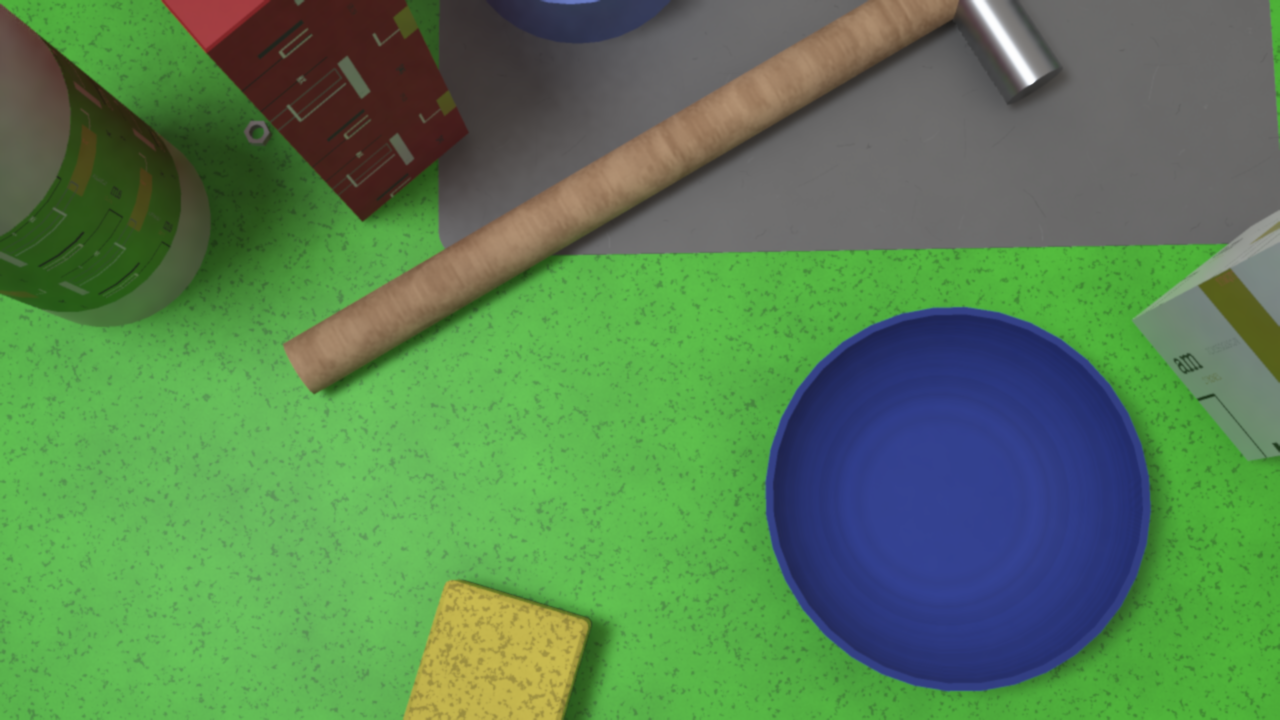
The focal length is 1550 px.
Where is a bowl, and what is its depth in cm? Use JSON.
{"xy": [957, 499], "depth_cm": 63.7}
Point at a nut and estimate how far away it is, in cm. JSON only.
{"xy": [251, 129], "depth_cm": 66.5}
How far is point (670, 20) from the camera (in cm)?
66.9
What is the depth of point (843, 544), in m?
0.633
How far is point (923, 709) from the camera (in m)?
0.630
